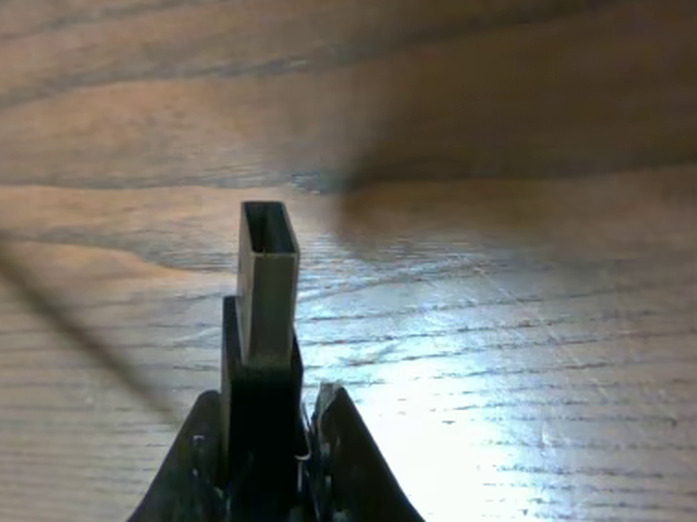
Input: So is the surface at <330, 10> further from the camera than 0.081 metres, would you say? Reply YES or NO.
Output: YES
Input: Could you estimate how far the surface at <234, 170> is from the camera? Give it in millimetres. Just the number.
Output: 132
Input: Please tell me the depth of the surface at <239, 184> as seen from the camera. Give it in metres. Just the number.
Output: 0.133
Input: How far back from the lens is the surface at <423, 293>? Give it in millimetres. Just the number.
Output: 132
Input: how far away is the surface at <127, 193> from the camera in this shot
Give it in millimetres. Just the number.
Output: 138
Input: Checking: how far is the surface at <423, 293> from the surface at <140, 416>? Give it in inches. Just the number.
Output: 3.2
